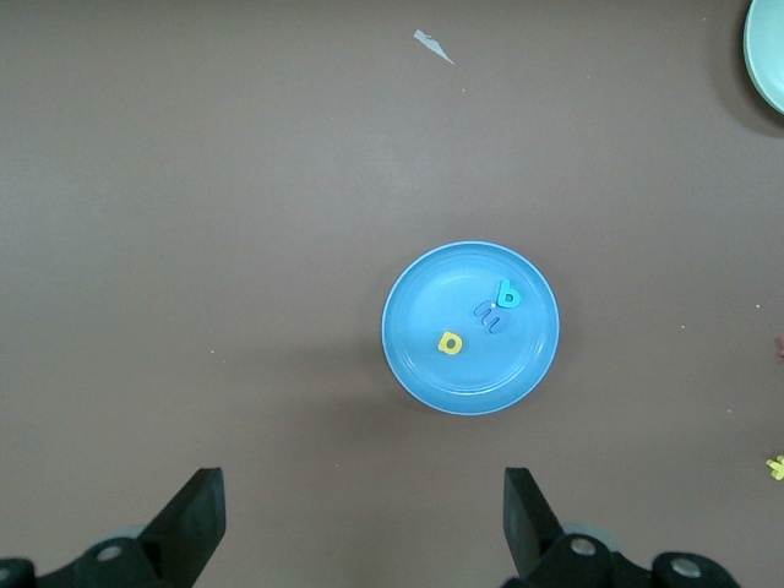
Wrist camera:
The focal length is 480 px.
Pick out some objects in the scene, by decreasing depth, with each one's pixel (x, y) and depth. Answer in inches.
1. yellow letter: [450, 343]; 21.4 in
2. blue plate: [469, 327]; 21.4 in
3. blue letter: [490, 314]; 21.3 in
4. teal letter b: [507, 298]; 21.2 in
5. white paper scrap: [425, 39]; 20.4 in

